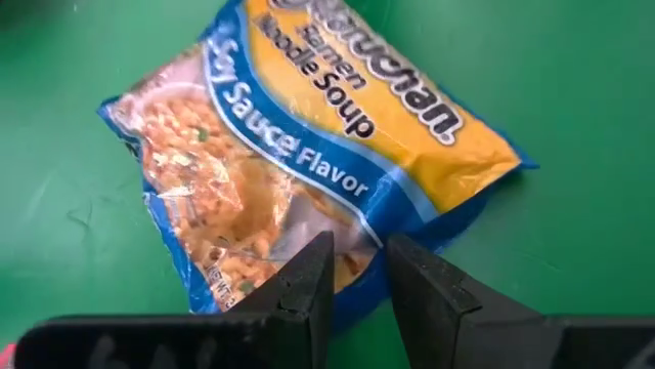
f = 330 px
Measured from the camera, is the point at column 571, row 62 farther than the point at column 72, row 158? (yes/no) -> no
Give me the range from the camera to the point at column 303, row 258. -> About 8.3 centimeters from the camera.
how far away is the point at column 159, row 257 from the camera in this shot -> Depth: 13.7 centimeters.
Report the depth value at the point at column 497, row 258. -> Estimated at 10.7 centimeters.
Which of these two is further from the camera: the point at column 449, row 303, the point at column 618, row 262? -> The point at column 618, row 262 is the more distant one.
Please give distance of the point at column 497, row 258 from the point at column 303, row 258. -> I'd say 6.6 centimeters.
